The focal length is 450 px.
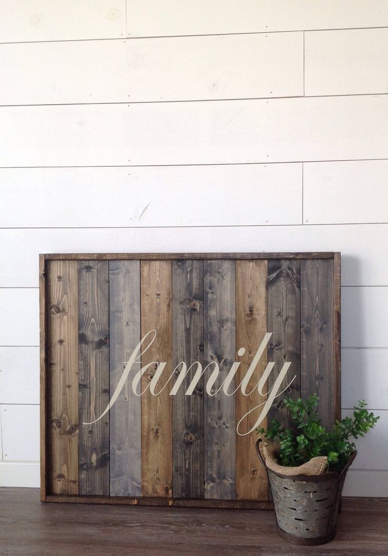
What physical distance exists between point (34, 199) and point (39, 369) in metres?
0.59

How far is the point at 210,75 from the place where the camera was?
1509 mm

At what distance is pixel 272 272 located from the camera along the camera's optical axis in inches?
57.2

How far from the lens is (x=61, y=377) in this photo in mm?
1536

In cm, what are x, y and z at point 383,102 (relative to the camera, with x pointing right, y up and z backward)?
(61, 57, -147)

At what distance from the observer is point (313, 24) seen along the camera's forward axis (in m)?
1.48

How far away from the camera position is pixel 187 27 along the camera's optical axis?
4.95ft

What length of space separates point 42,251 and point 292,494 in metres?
1.11

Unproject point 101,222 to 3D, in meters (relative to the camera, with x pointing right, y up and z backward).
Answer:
(-0.32, 0.19, -1.57)

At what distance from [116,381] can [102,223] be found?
0.54 m

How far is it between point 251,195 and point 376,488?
106cm

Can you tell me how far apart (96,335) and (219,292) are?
17.1 inches

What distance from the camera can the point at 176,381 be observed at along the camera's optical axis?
1.49m

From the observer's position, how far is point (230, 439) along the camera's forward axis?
1471 mm

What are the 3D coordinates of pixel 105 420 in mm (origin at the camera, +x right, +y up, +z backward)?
(-296, -474, -1514)

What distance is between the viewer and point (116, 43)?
153 cm

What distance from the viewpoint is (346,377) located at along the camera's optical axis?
4.98 feet

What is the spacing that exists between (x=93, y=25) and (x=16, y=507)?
162 cm

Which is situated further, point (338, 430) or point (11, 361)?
point (11, 361)
